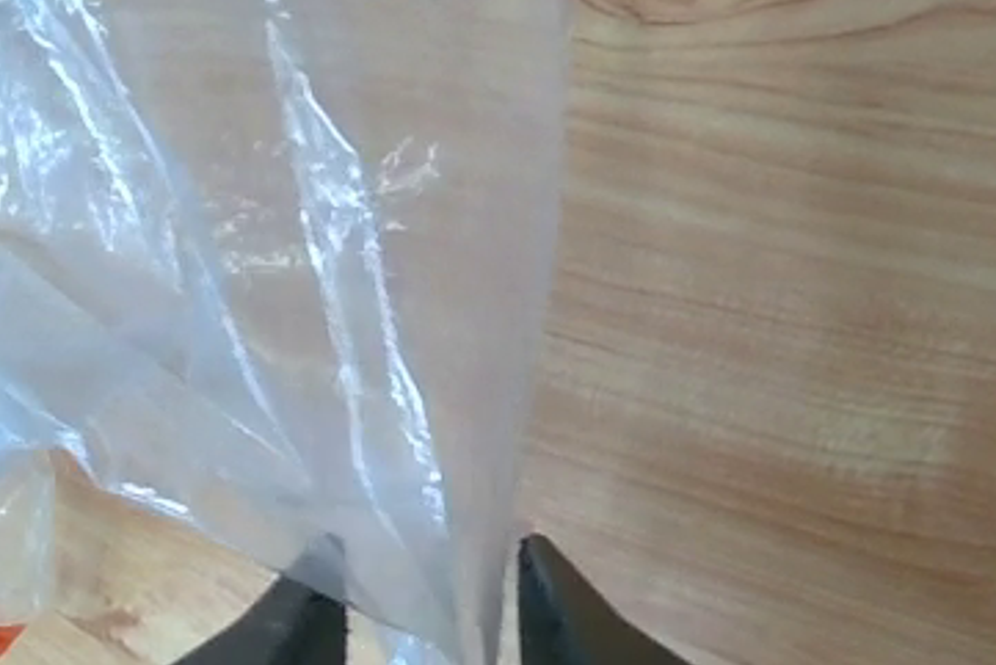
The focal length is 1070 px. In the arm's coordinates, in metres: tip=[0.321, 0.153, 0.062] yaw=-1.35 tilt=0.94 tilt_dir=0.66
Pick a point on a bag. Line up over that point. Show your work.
Bag: at (100, 111)
Spot straight below the gripper: (573, 525)
Error right in the image ≈ -0.108 m
Error up in the image ≈ 0.085 m
Image right, in the arm's axes = (cos(yaw), sin(yaw)) = (cos(-1.35), sin(-1.35)) = (0.219, -0.976)
Image up, in the arm's axes = (-sin(yaw), cos(yaw)) = (0.976, 0.219)
Move = error right * image right + error up * image up = -0.108 * (0.219, -0.976) + 0.085 * (0.976, 0.219) = (0.059, 0.124) m
New position = tip + move = (0.321, 0.153) + (0.059, 0.124) = (0.380, 0.277) m
Length of the move = sqrt(0.059^2 + 0.124^2) = 0.137 m
Lined up already (within 0.02 m)? 0.137 >= 0.02, so no
